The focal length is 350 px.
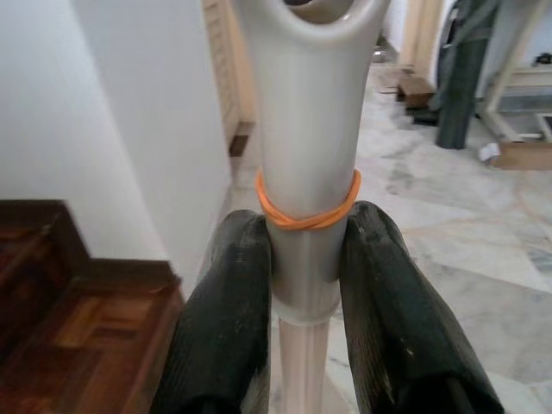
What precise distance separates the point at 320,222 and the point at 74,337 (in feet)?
2.823

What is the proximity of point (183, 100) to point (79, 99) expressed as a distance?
1.049ft

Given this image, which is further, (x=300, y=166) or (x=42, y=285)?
(x=42, y=285)

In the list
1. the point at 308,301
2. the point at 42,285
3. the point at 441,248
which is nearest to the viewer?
the point at 308,301

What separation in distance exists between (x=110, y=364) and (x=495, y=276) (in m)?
1.029

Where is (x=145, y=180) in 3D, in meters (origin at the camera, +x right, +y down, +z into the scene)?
(-0.261, -0.050, 0.691)

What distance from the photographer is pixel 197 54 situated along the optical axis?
94.8 centimetres

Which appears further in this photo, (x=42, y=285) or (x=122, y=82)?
(x=42, y=285)

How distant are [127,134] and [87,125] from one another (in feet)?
0.208

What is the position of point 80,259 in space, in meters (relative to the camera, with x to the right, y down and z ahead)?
(-0.458, 0.123, 0.815)

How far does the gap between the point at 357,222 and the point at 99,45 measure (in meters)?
0.570

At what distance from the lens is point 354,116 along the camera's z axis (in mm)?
65

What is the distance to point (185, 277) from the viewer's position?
0.883 meters

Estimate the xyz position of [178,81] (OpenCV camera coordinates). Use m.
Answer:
(-0.235, -0.294, 0.829)

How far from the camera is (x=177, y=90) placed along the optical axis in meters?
0.824

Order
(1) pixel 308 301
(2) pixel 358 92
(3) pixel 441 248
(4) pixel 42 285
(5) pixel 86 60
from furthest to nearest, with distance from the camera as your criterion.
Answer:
1. (3) pixel 441 248
2. (4) pixel 42 285
3. (5) pixel 86 60
4. (1) pixel 308 301
5. (2) pixel 358 92

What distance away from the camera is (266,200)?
77 mm

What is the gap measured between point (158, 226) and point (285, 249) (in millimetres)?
719

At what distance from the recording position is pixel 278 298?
0.099 m

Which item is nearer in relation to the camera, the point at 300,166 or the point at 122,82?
the point at 300,166

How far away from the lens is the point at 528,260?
106.7 cm

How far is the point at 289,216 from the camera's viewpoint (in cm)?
7.4

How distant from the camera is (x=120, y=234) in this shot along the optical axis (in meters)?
0.773
